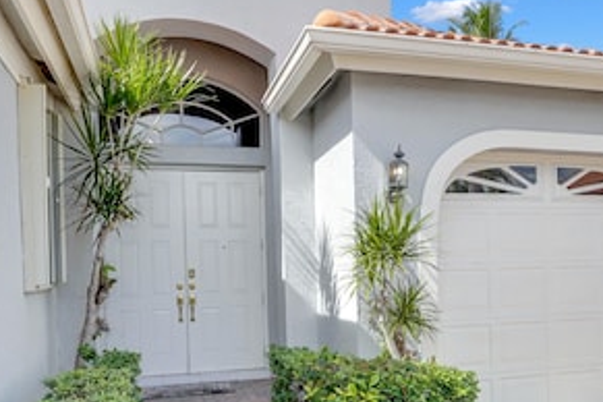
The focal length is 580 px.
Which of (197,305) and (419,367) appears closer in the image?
(419,367)

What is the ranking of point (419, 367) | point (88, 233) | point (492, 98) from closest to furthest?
point (419, 367) < point (492, 98) < point (88, 233)

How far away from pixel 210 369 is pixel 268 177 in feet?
9.36

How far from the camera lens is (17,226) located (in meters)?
4.77

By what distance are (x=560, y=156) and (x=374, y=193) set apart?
2282mm

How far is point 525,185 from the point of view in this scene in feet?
20.4

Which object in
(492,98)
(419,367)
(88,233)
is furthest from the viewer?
(88,233)

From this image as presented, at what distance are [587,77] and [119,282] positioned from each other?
20.2ft

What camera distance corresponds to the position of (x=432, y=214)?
5579 millimetres

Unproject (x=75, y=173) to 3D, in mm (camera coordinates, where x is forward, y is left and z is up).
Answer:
(6765, 2515, 287)

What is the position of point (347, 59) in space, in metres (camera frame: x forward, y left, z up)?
(5.43, -0.43, 1.27)

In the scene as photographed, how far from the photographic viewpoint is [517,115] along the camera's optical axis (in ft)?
19.6

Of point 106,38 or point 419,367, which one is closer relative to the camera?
point 419,367

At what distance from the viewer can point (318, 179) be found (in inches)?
283

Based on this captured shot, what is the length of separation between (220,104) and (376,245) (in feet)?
14.5

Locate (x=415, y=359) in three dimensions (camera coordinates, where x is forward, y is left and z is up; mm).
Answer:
(5331, -1079, -1500)

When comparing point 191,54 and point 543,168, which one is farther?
point 191,54

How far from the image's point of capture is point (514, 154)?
6.16 metres

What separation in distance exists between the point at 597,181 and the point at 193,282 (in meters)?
5.34

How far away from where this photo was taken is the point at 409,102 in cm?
571

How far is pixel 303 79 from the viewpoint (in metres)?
6.30

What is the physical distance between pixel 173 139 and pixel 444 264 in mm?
4414

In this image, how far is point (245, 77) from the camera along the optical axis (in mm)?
8908
